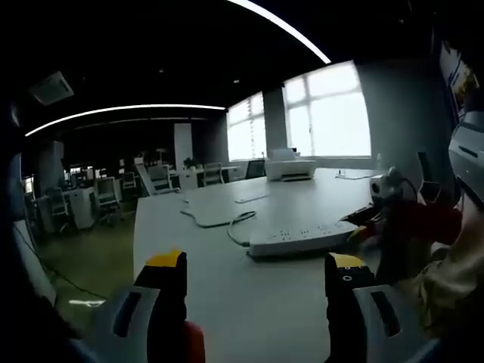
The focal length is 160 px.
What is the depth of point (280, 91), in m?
3.215
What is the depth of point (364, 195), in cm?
62.6
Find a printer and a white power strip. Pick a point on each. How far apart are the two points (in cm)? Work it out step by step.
Printer: pixel (284, 166), depth: about 129.1 cm
White power strip: pixel (280, 242), depth: about 27.7 cm
Gap in the image plane: about 31.8 cm
Depth gap = 129.1 - 27.7 = 101.4 cm
Distance = sqrt(gap in the image plane^2 + depth gap^2) = sqrt(31.8^2 + 101.4^2) = 106.3 cm
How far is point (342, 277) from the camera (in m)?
0.073
